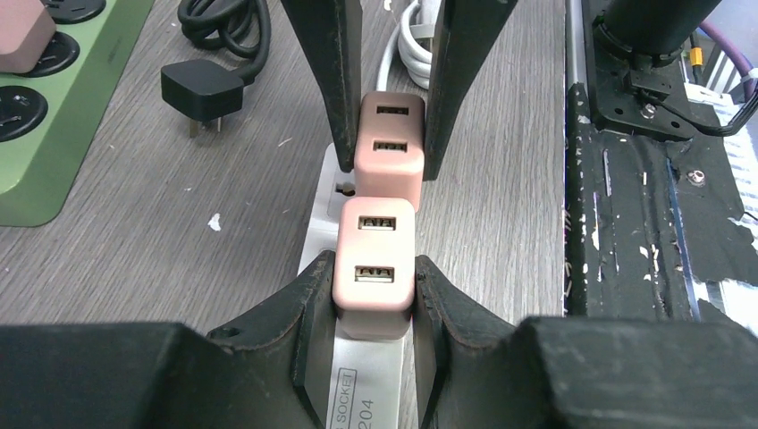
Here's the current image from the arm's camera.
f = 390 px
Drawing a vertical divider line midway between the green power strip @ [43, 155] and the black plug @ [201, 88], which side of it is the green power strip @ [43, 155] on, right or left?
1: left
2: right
1
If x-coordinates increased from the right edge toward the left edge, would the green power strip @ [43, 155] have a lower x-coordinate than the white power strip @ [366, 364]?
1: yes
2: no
2
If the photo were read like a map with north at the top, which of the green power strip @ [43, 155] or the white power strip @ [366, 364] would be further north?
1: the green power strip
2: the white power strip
1
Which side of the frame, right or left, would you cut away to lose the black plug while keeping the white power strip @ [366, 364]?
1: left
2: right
1
